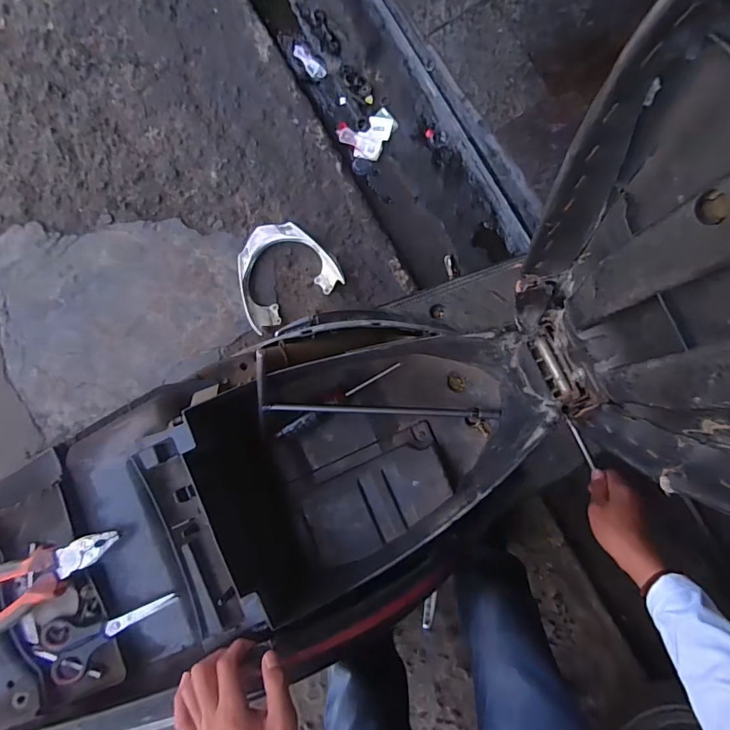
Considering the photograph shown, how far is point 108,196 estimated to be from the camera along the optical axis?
1.285m

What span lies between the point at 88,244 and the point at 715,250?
142.1 cm

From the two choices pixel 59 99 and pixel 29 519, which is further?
pixel 59 99

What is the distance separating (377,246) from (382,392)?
658mm

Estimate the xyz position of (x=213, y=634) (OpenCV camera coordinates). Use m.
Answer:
(-0.153, 0.272, 0.462)

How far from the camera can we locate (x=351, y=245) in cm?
117.4

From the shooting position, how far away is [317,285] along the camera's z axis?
1.192 m

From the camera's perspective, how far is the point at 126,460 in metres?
0.486

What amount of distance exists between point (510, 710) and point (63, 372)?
128.2cm

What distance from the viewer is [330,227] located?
3.881 ft

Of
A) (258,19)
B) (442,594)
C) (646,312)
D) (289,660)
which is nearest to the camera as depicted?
(646,312)

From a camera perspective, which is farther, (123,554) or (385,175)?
(385,175)

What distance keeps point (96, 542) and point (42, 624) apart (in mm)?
105

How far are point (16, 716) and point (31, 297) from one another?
1150mm

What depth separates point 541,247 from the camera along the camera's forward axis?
1.309ft

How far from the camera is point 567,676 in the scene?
107.1 cm

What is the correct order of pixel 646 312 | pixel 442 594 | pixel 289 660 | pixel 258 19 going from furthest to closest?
pixel 258 19 > pixel 442 594 > pixel 289 660 > pixel 646 312

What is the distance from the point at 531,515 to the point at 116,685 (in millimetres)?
901

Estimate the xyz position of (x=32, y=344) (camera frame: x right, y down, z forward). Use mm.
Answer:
(-916, -57, 1269)

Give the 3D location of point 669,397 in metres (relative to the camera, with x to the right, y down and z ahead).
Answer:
(0.226, 0.024, 0.340)

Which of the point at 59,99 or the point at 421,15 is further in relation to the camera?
the point at 59,99

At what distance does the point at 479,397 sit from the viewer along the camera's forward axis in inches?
23.36

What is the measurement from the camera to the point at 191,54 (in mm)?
1247
